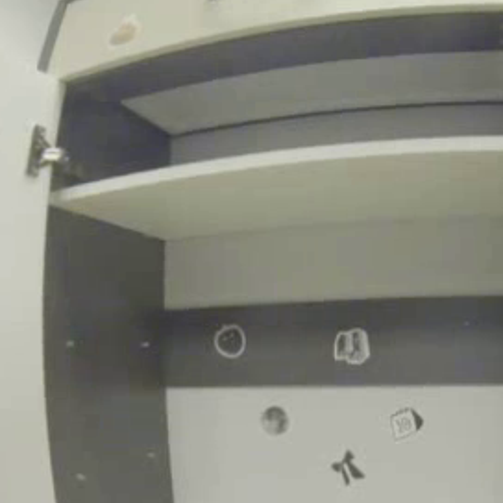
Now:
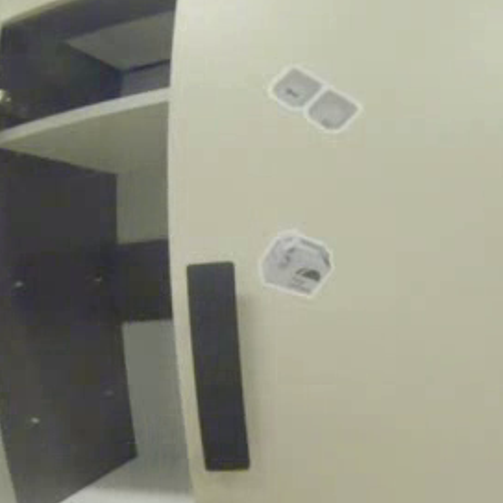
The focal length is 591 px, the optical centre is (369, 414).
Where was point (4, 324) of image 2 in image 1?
[54, 380]
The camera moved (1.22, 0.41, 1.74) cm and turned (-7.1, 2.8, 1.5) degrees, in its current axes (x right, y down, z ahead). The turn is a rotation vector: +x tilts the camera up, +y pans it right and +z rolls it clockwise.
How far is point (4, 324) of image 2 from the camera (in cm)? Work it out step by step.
In image 1: (54, 380)
Lens distortion: too large to triangulate
Estimated depth ≈ 51.3 cm
